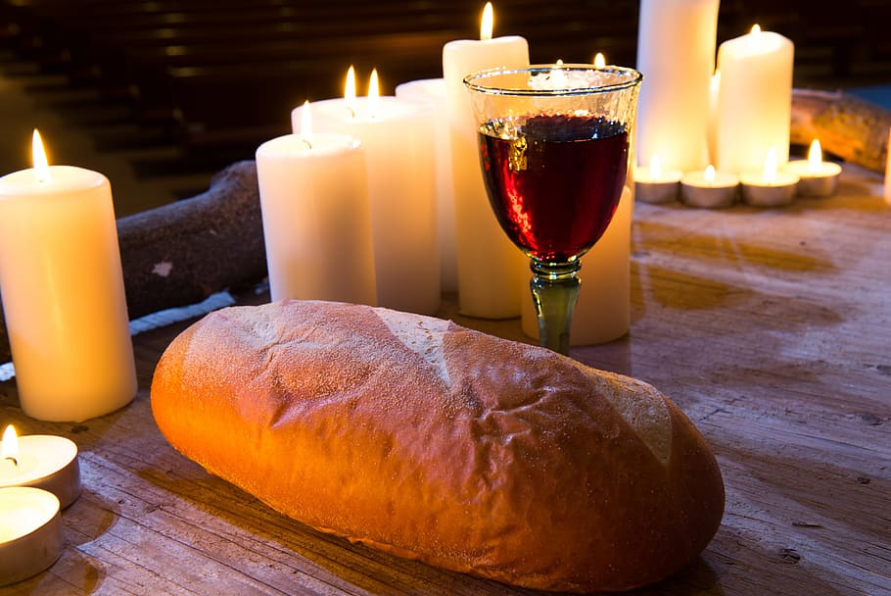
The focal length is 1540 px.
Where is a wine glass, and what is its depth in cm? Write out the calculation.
Pixel: (554, 170)
Opposite edges: (554, 66), (554, 348)
Span in the image = 348 - 66 = 282 px
Real span ≈ 13.3 cm
Depth = focal length · real span / span in the image = 1540 · 13.3 / 282 = 72.6 cm
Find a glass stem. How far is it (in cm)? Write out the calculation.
Pixel: (554, 301)
Opposite edges: (554, 263), (555, 351)
Span in the image = √((555 - 554)² + (351 - 263)²) = 88 px
Real span ≈ 4.3 cm
Depth = focal length · real span / span in the image = 1540 · 4.3 / 88 = 75.2 cm
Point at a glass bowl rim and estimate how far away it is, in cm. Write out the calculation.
Pixel: (549, 68)
Opposite edges: (463, 81), (641, 77)
Span in the image = √((641 - 463)² + (81 - 77)²) = 178 px
Real span ≈ 8.5 cm
Depth = focal length · real span / span in the image = 1540 · 8.5 / 178 = 73.5 cm
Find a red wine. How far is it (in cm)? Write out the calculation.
Pixel: (553, 180)
Opposite edges: (549, 116), (559, 261)
Span in the image = √((559 - 549)² + (261 - 116)²) = 145 px
Real span ≈ 6.8 cm
Depth = focal length · real span / span in the image = 1540 · 6.8 / 145 = 72.2 cm
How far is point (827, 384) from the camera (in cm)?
79.8
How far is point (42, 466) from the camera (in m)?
0.705
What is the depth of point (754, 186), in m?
1.115
